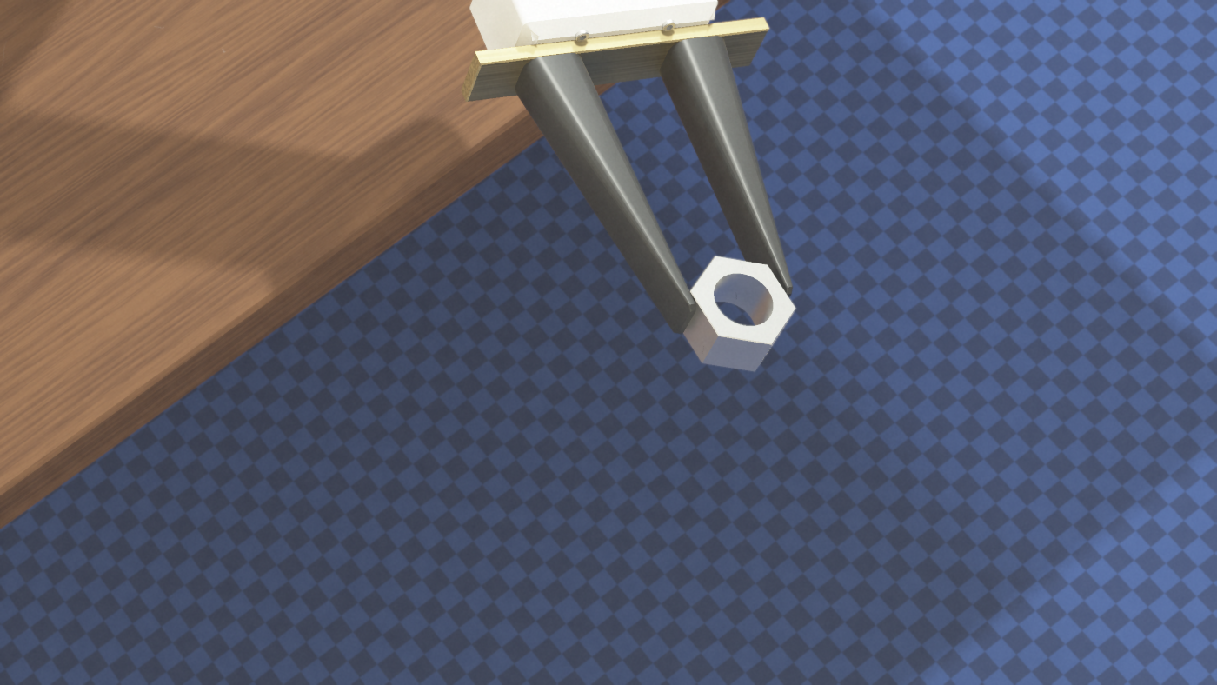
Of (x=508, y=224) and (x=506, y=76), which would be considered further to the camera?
(x=508, y=224)

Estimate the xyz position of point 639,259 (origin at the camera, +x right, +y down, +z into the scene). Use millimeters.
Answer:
(10, -28, 769)

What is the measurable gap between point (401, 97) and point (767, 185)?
0.708 metres

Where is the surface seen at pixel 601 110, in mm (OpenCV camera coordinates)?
(-2, -79, 785)

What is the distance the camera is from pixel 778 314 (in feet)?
2.498

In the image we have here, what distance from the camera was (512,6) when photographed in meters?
0.794

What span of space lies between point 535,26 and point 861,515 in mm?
878

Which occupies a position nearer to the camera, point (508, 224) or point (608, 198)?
point (608, 198)

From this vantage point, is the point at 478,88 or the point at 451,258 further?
the point at 451,258

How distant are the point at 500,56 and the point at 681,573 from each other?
870 mm

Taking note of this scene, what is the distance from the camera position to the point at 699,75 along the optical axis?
80.7 cm

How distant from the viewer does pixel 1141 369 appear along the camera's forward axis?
5.357 feet

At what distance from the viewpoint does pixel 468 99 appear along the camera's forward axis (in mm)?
796

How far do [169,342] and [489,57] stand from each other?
0.950 feet

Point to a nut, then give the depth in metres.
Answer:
(747, 294), 0.774 metres

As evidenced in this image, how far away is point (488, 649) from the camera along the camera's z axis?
1.604 metres

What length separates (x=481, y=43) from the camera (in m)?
1.052

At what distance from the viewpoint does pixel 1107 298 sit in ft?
5.436
